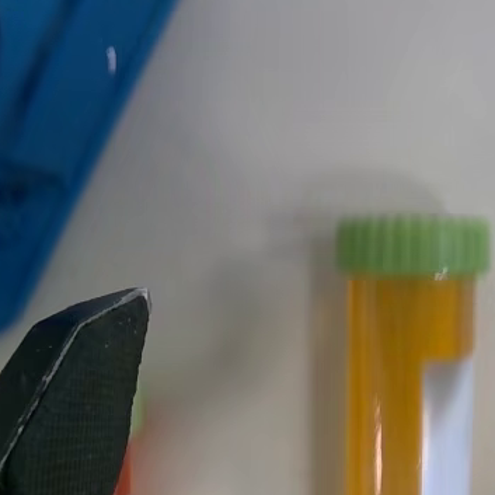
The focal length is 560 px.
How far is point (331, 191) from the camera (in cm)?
14.8
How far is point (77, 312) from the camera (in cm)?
8.0
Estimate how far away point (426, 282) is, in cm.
12.9
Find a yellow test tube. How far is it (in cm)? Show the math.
Location: (412, 268)
Opposite edges: (348, 404), (471, 404)
Size in pixels = 471 − 348 = 123 px
Real size ≈ 2.9 cm
Distance = focal length × real size ÷ size in pixels = 560 × 2.9 ÷ 123 = 13.2 cm
